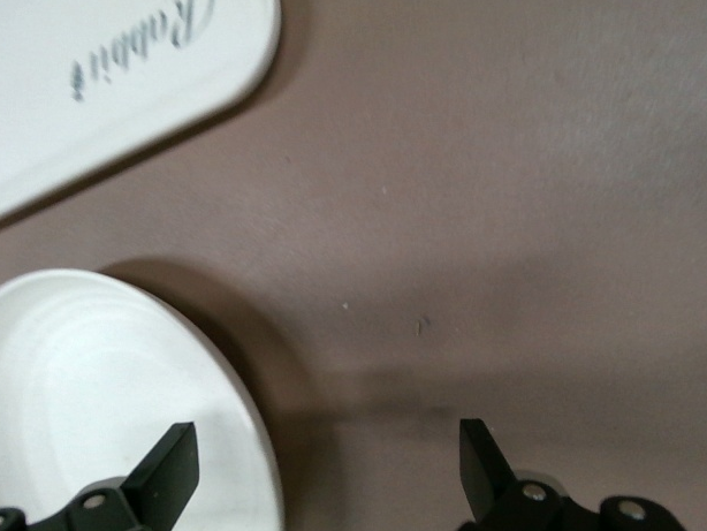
viewer distance to the plate at 103,415 = 224 millimetres
the spot at pixel 458,342 depth (from camera) = 163 millimetres
the spot at pixel 305,14 depth estimate = 164 millimetres
the spot at pixel 291,89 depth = 172 millimetres
the spot at pixel 552,204-the spot at pixel 359,294 closer to camera = The spot at pixel 552,204
the spot at pixel 343,365 z-depth = 180 millimetres
measured depth of the spot at pixel 371,203 = 167 millimetres
